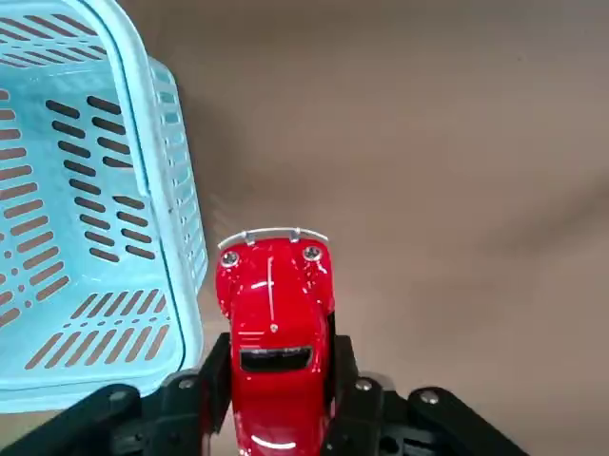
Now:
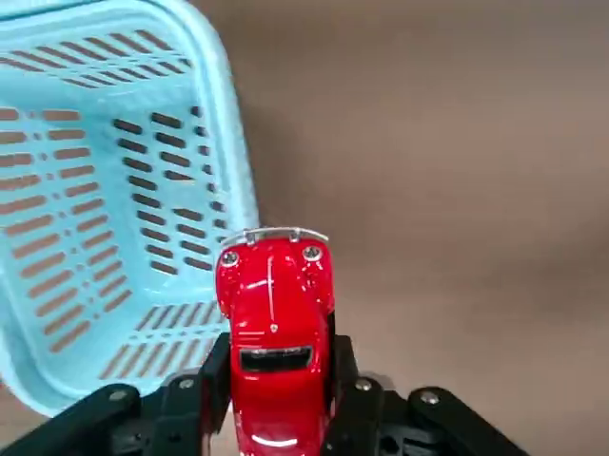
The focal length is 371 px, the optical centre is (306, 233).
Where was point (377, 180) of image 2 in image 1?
[317, 175]
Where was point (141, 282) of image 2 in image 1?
[79, 269]
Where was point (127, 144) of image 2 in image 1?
[62, 128]
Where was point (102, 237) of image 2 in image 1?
[35, 223]
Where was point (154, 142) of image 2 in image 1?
[92, 128]
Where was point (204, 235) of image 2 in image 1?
[144, 223]
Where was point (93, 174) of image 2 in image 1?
[25, 157]
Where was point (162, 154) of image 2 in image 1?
[100, 139]
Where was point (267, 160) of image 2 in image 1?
[209, 150]
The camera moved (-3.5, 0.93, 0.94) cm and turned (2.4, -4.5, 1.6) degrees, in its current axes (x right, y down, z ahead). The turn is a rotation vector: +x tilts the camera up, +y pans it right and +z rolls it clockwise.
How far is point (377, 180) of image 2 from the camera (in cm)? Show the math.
Match in image 1: (317, 175)
Lens distortion: small
With the camera's turn undone = (317, 175) rotated by (-2.4, 4.5, -1.6) degrees = (345, 190)
Parallax in x = 345 − 377 = -32 px
Pixels from centre = 345 − 306 = 39 px
Depth = (focal length × move right − pixels from centre × move ahead) ÷ parallax = (371 × (-3.5) − 39 × 0.94) ÷ (-32) = (-1298.5 − 36.66) ÷ (-32) = -1335.16 ÷ (-32) = 41.7 cm
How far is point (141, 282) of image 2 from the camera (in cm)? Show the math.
Match in image 1: (79, 269)
Lens distortion: small
With the camera's turn undone = (79, 269) rotated by (-2.4, 4.5, -1.6) degrees = (117, 289)
Parallax in x = 117 − 141 = -24 px
Pixels from centre = 117 − 306 = -189 px
Depth = (focal length × move right − pixels from centre × move ahead) ÷ parallax = (371 × (-3.5) − (-189) × 0.94) ÷ (-24) = (-1298.5 − (-177.66)) ÷ (-24) = -1120.84 ÷ (-24) = 46.7 cm
